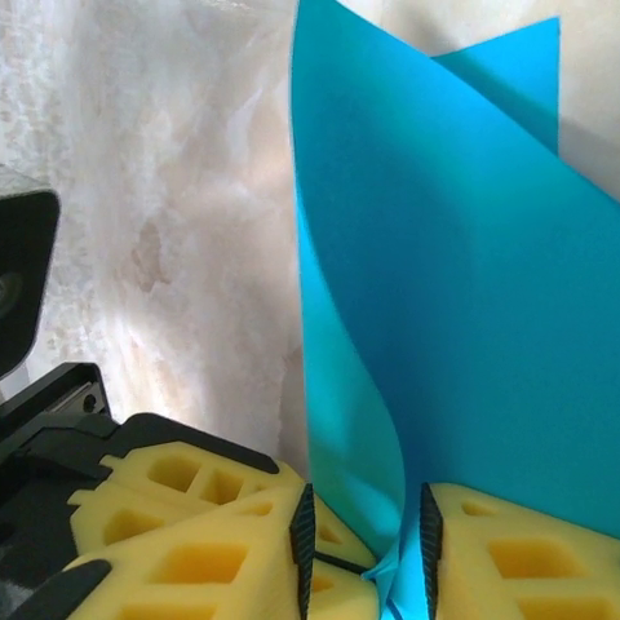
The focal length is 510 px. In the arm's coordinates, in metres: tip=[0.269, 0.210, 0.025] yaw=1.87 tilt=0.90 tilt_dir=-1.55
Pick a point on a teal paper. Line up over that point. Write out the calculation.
Teal paper: pixel (559, 367)
Where the gripper would land: (401, 491)
Gap right in the image ≈ 0.027 m
Gap up in the image ≈ 0.031 m
Image right, in the arm's axes = (cos(yaw), sin(yaw)) = (cos(1.87), sin(1.87)) = (-0.295, 0.956)
Image up, in the arm's axes = (-sin(yaw), cos(yaw)) = (-0.956, -0.295)
Move = gap right · image right + gap up · image up = 0.027 · (-0.295, 0.956) + 0.031 · (-0.956, -0.295) = (-0.038, 0.017) m
Target = tip + move = (0.269, 0.210) + (-0.038, 0.017) = (0.231, 0.227) m
Distance to move = √((-0.038)² + 0.017²) = 0.042 m
Lined up before moving (within 0.02 m)? 0.042 ≥ 0.02, so no
